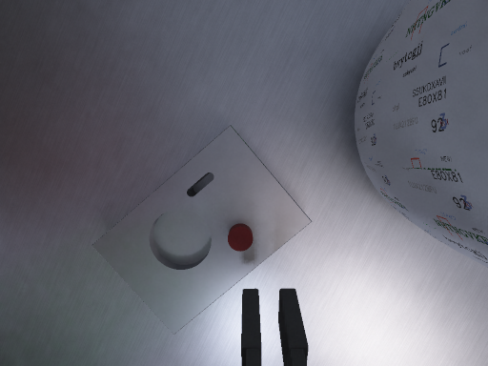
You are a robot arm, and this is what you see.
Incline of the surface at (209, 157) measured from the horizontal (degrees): 0
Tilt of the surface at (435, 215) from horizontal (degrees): 87
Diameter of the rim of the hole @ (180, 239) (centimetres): 4
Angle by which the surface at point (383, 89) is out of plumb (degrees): 5
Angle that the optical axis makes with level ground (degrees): 85
